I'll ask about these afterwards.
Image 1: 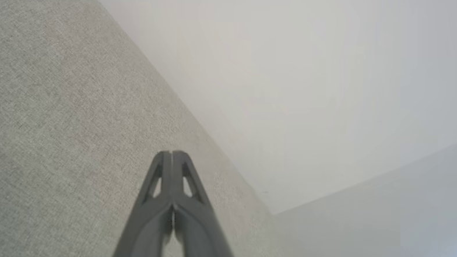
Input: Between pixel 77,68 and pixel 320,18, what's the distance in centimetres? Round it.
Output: About 49 cm
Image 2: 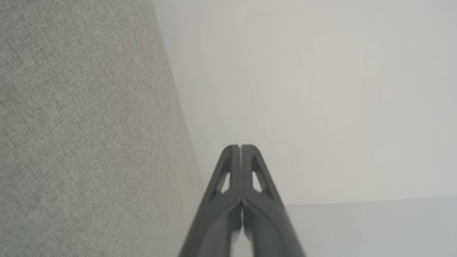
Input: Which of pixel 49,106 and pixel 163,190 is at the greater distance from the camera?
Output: Pixel 163,190
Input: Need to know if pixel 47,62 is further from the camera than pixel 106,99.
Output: No
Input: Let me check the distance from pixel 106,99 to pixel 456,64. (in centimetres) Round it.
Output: About 56 cm
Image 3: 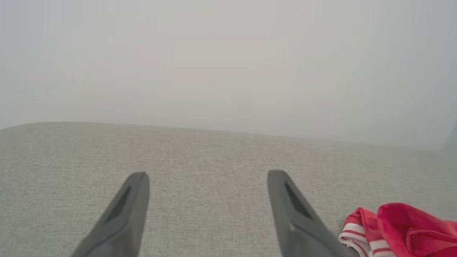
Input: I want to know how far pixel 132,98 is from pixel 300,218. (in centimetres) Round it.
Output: About 62 cm
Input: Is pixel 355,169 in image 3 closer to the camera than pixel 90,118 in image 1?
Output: No
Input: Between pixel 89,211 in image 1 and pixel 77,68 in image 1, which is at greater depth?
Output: Pixel 77,68 in image 1
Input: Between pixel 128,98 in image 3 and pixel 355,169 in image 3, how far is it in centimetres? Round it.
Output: About 48 cm
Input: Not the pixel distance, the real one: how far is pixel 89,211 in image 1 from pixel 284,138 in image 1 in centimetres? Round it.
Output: About 61 cm
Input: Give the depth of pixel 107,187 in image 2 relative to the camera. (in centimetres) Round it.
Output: About 24 cm
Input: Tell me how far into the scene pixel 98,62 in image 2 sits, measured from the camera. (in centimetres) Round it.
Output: About 23 cm
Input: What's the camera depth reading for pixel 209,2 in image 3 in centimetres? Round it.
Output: About 58 cm
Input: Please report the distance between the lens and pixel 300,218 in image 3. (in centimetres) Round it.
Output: About 8 cm
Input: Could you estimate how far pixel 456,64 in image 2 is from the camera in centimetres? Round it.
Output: About 48 cm
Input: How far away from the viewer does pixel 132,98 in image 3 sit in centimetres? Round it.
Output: About 65 cm
